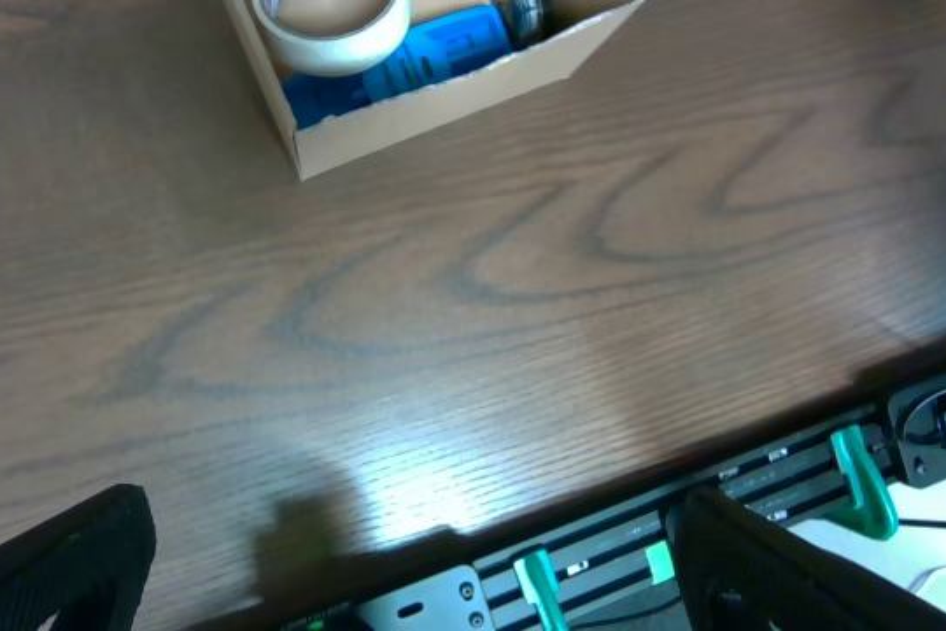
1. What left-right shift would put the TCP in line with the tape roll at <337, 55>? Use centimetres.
left 4.0
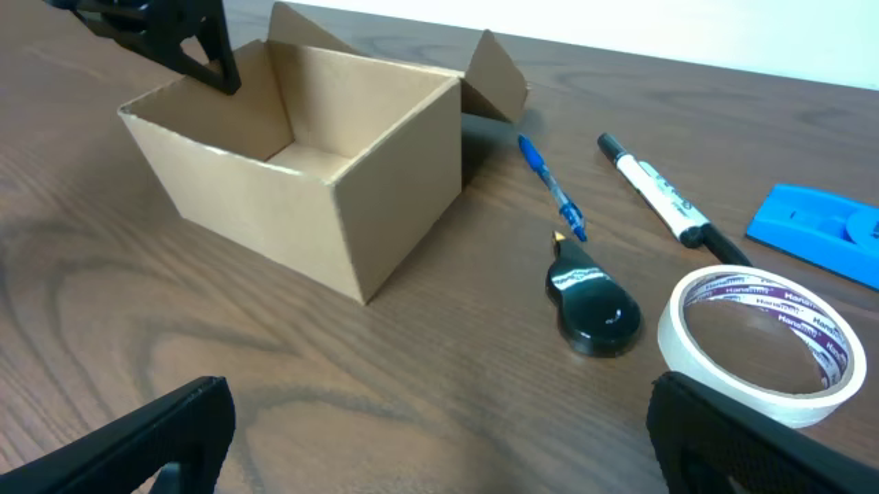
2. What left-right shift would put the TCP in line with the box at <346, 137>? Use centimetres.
left 8.2
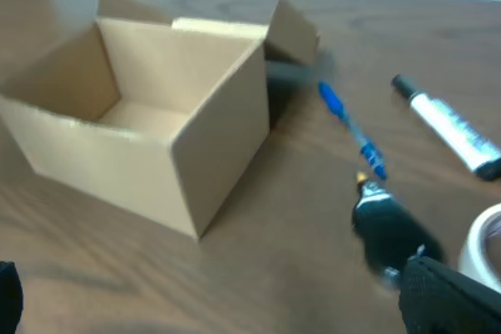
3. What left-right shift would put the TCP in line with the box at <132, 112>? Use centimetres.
left 8.4
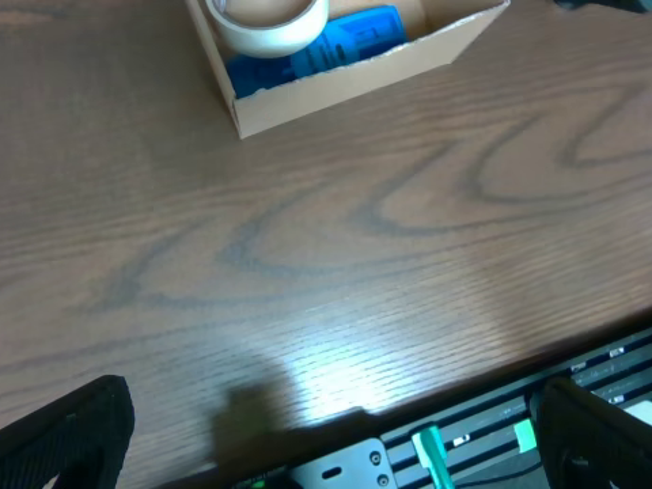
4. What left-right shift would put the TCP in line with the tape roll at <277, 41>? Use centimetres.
left 3.7
